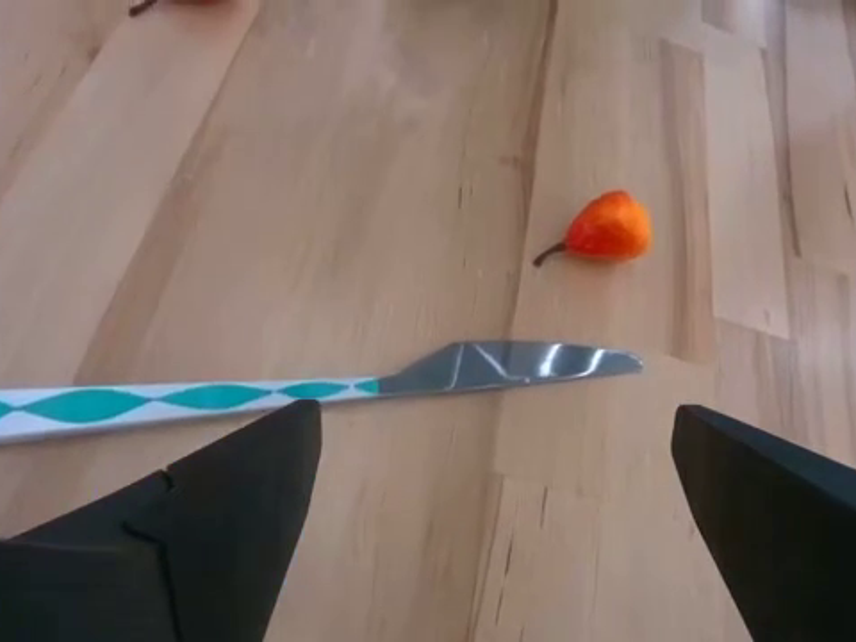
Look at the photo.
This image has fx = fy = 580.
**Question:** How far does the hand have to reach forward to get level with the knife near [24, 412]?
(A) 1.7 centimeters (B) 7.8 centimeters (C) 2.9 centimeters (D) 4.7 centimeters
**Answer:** (D) 4.7 centimeters

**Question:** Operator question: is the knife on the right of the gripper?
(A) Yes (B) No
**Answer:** (B) No

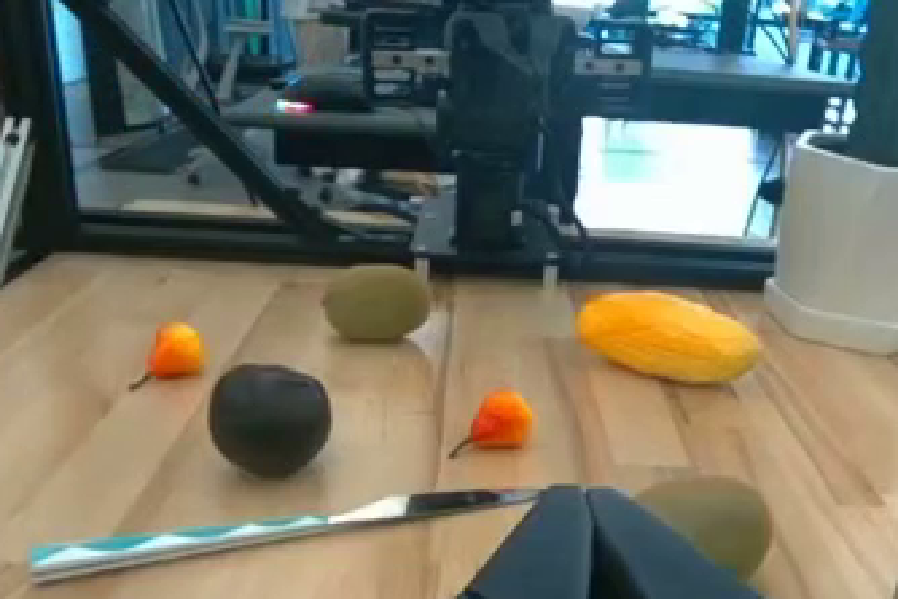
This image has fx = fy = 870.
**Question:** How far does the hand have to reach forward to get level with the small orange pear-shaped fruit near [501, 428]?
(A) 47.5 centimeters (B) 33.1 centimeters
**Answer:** (B) 33.1 centimeters

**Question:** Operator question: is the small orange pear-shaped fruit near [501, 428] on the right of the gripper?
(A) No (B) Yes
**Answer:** (A) No

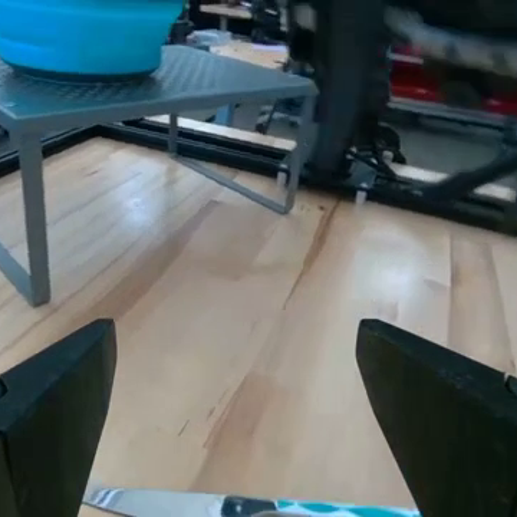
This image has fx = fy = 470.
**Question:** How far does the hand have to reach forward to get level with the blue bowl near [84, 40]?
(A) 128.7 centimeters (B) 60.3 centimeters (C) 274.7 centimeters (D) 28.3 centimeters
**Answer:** (D) 28.3 centimeters

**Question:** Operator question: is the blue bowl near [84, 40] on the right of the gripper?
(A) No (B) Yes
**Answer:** (A) No

